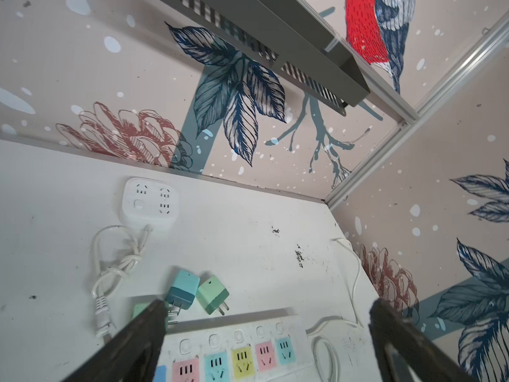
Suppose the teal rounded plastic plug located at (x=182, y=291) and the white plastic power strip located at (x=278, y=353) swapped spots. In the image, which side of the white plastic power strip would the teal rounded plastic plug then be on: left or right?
right
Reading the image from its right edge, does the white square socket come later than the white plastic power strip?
yes
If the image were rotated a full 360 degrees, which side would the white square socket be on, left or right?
left
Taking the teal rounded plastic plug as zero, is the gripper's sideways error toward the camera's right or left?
right
